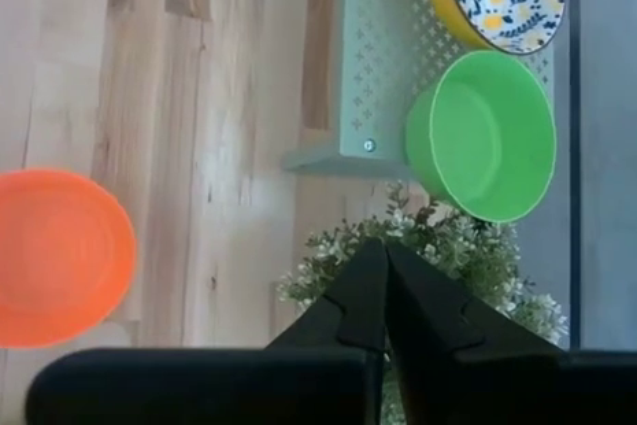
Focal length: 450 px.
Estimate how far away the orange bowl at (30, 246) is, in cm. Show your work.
Real size ~ 11.7 cm
Edge pixels: (30, 170), (30, 347)
Apparent size = 347 - 170 = 177 px
Depth = focal length * real size / apparent size = 450 * 11.7 / 177 = 29.7 cm
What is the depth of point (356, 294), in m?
0.076
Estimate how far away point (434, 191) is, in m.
0.296
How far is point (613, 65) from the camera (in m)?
2.077
